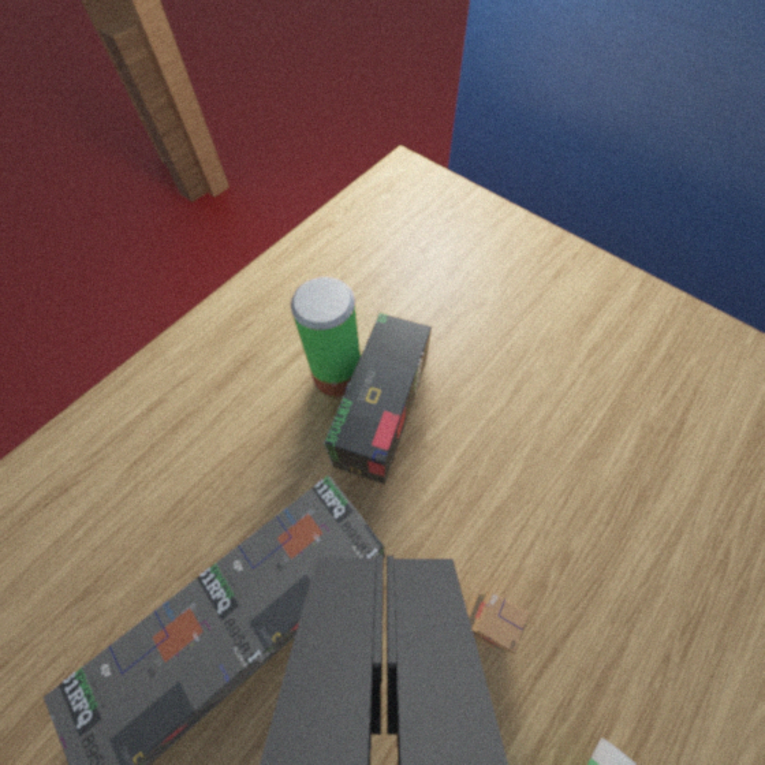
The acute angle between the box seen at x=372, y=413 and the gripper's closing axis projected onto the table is 71°.
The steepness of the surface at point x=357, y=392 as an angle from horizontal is 0°.
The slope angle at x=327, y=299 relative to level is 0°.
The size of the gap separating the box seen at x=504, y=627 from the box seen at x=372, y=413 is 5 inches.
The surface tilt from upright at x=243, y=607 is 90°.
